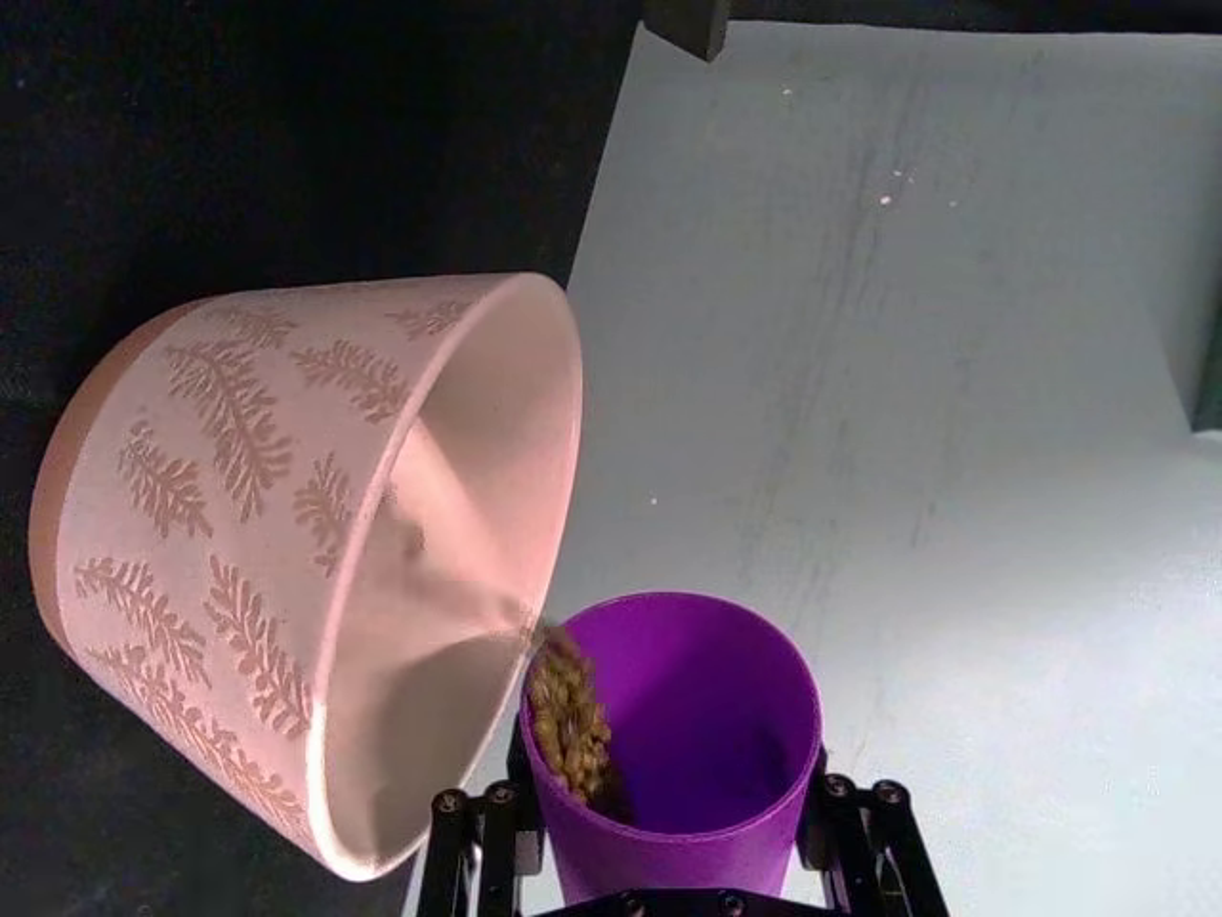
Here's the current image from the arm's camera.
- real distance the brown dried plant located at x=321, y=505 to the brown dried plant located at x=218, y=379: 4 centimeters.
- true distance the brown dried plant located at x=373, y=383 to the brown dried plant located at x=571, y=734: 7 centimeters.
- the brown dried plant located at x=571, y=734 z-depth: 14 centimeters.
